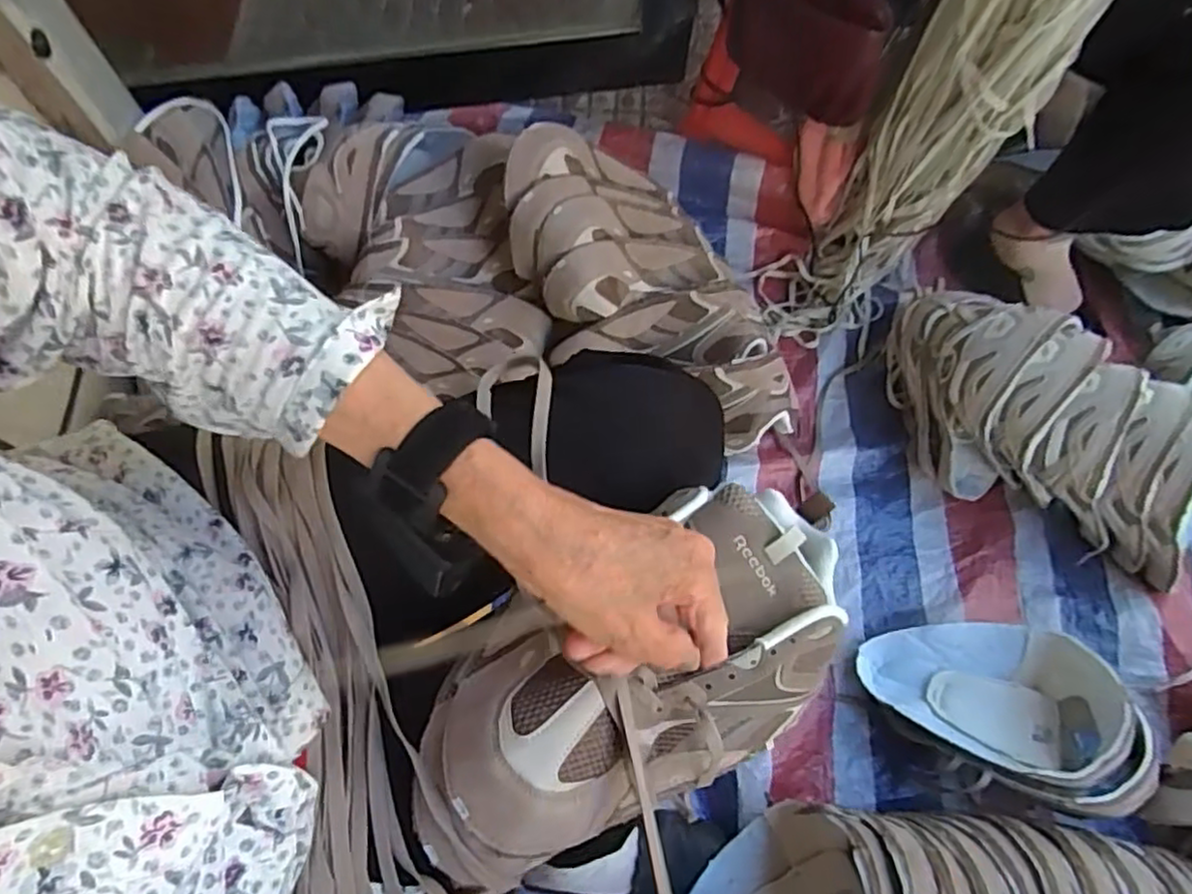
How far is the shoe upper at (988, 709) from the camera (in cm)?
74.2
